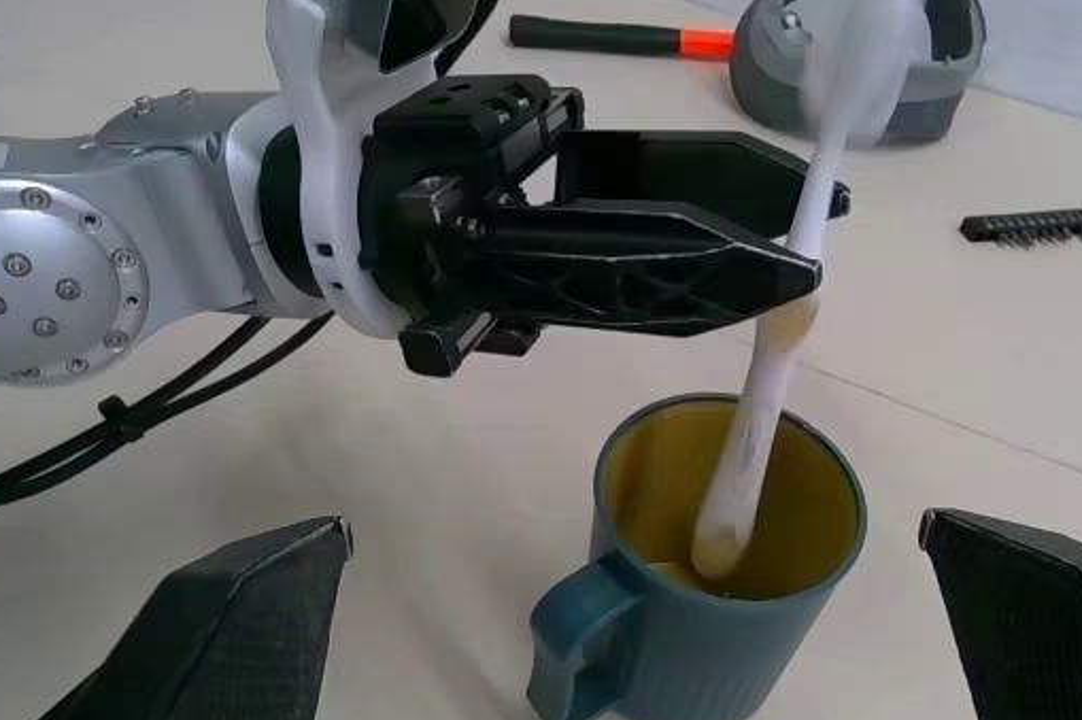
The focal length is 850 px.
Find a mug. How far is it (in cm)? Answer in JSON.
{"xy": [666, 646], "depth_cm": 23.9}
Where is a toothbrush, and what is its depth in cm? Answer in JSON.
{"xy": [840, 105], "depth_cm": 17.8}
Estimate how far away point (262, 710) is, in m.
0.08
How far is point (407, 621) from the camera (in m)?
0.31
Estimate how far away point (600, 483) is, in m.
0.24
